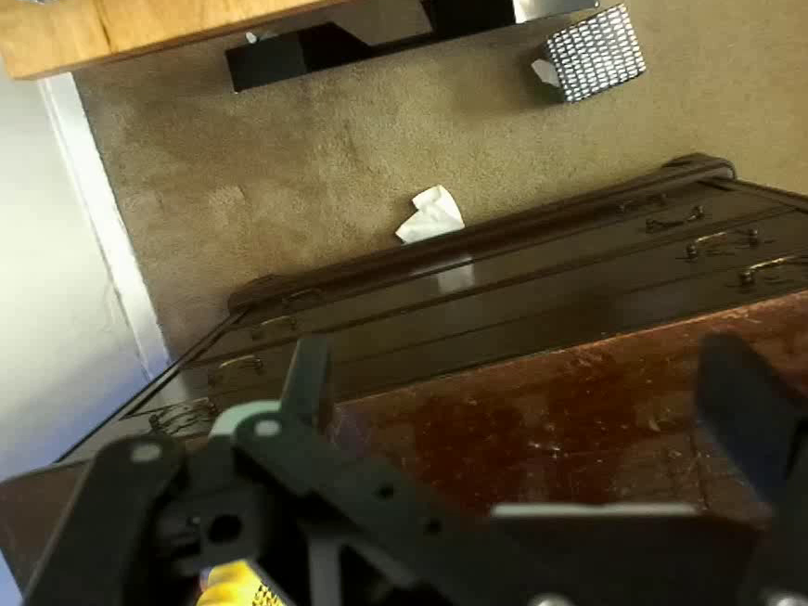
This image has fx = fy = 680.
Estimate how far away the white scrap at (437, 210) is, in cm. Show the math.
True size ≈ 10.9 cm
Endpoints: (402, 223), (457, 204)
Size in the image = √((457 - 402)² + (223 - 204)²) = 58 px
Depth = focal length × true size / size in the image = 680 × 10.9 / 58 = 127.8 cm
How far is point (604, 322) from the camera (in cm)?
57.2
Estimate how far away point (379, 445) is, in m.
0.565
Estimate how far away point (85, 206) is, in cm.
131.2
